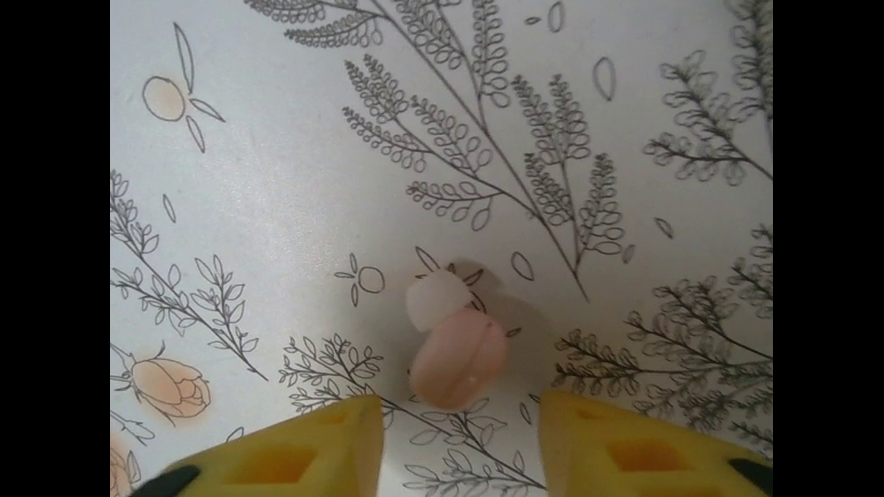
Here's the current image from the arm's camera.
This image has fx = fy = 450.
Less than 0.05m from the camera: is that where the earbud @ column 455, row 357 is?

nope

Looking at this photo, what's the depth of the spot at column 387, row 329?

0.095m

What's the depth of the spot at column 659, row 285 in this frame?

0.085m

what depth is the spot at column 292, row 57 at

0.081m

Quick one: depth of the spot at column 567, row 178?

0.081m

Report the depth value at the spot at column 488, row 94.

0.078m

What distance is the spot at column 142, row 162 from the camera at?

0.090m

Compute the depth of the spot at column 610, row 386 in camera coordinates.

0.093m

